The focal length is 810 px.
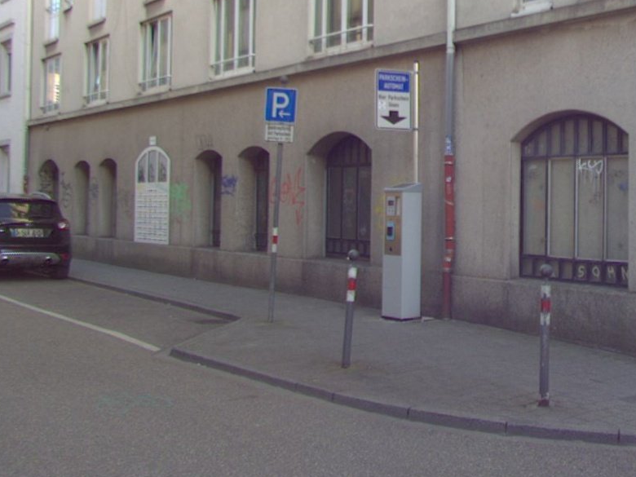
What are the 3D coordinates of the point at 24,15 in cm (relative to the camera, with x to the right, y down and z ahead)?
(-826, -630, 2537)

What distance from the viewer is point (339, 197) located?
14.2 metres

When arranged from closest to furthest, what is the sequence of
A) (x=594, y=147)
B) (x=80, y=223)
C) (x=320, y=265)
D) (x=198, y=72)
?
1. (x=594, y=147)
2. (x=320, y=265)
3. (x=198, y=72)
4. (x=80, y=223)

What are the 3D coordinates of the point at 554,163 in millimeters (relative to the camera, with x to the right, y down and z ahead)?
(2680, -818, 8985)

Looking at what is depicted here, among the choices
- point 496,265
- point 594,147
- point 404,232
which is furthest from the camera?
point 404,232

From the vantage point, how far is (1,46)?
27200 mm

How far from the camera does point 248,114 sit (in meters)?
14.5

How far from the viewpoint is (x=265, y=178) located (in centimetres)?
1490

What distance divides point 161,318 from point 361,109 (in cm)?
396

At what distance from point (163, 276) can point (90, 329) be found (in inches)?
252

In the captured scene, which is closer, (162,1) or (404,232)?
(404,232)

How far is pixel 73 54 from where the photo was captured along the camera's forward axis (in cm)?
2198

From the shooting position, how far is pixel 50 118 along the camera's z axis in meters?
23.0

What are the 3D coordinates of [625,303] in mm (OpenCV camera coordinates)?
(3101, 671, 7913)

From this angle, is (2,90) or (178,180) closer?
(178,180)

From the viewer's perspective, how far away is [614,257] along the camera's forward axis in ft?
27.4

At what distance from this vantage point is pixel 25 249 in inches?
663

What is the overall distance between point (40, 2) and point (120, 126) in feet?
23.3

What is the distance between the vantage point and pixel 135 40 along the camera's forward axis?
1862 centimetres

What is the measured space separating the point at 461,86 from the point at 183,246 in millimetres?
8179

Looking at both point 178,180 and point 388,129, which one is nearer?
point 388,129

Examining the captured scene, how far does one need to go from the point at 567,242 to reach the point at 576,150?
3.35ft

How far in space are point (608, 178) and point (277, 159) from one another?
6.61 meters
